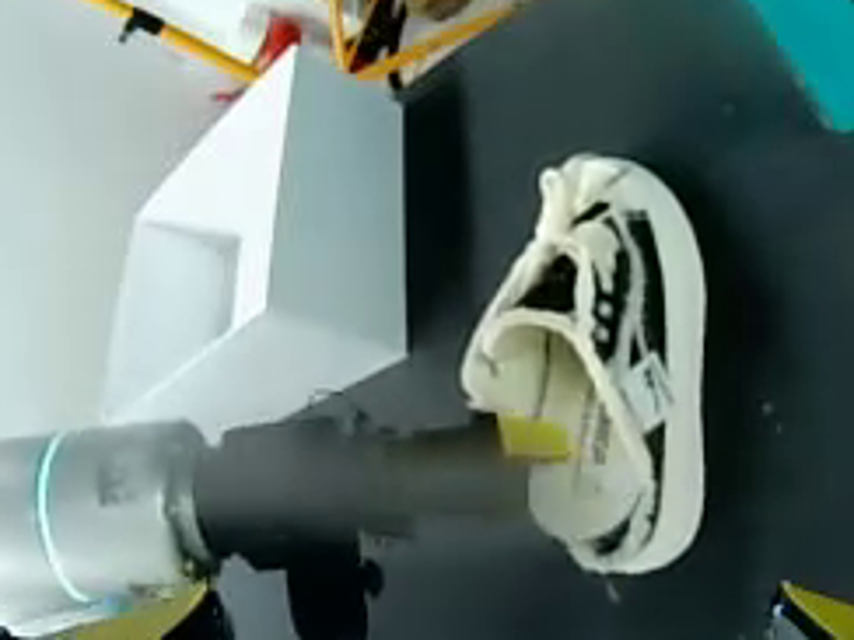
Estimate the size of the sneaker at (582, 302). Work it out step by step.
Real span ~ 24.3 cm
Endpoints: (582, 159), (582, 564)
Span in pixels = 564 - 159 = 405 px
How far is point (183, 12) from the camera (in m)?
2.085
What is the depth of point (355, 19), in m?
2.214
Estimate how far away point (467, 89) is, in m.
0.675
